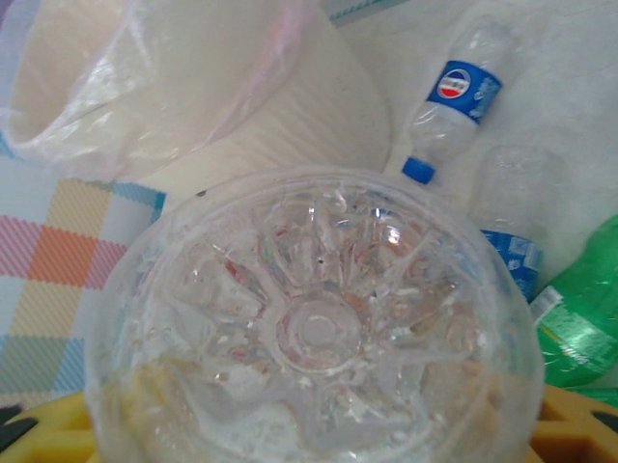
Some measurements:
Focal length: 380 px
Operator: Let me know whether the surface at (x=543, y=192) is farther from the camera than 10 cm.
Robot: Yes.
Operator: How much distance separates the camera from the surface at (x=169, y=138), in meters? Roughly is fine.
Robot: Around 0.26 m.
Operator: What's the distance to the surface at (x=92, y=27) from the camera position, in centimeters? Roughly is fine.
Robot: The depth is 39 cm.
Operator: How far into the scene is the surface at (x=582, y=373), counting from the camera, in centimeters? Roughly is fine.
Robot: Roughly 25 cm.
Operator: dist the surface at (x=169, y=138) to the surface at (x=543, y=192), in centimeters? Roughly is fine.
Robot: approx 28 cm
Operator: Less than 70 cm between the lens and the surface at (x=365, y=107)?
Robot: Yes.
